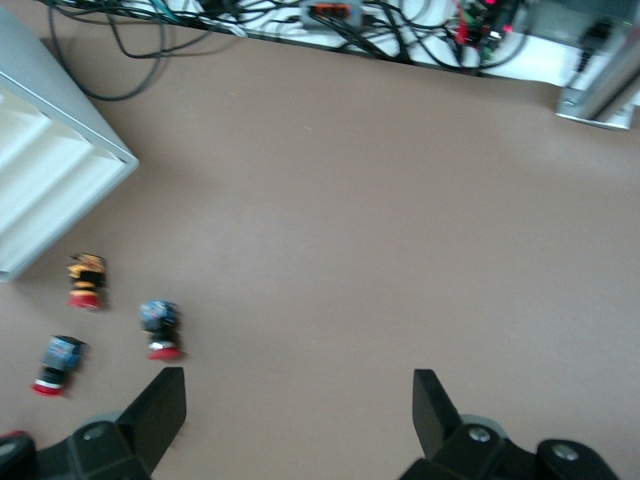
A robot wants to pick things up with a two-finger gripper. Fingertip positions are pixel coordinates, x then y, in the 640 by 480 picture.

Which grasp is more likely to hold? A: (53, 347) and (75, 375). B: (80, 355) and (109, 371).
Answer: A

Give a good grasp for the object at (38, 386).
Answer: [[54, 397], [79, 336]]

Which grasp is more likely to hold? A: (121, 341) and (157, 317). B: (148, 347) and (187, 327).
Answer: B

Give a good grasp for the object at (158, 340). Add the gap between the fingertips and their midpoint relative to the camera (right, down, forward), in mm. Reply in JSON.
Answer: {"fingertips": [[144, 337], [186, 321]], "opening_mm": 66, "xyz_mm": [-219, 119, 537]}

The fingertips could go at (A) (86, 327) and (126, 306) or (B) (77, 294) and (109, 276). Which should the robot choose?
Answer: B

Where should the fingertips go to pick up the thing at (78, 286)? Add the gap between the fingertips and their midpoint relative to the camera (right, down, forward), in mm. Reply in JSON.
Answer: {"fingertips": [[89, 253], [96, 311]], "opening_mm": 90, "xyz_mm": [-342, 56, 571]}

